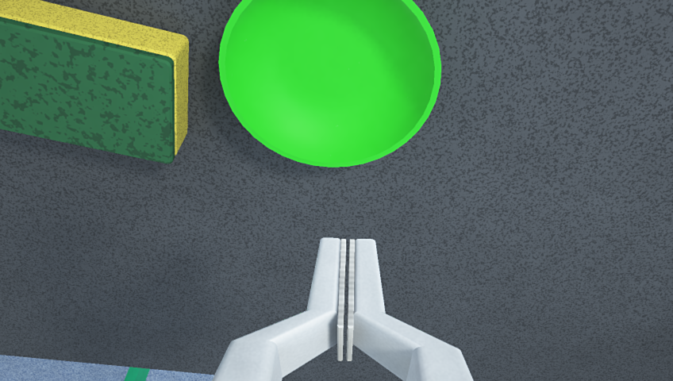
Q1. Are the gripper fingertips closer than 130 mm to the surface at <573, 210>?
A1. no

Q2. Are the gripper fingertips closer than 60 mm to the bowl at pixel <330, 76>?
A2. no

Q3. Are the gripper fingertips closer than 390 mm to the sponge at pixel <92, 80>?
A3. yes

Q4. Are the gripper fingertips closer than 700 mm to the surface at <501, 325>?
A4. yes

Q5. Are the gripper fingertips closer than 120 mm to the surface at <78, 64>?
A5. no

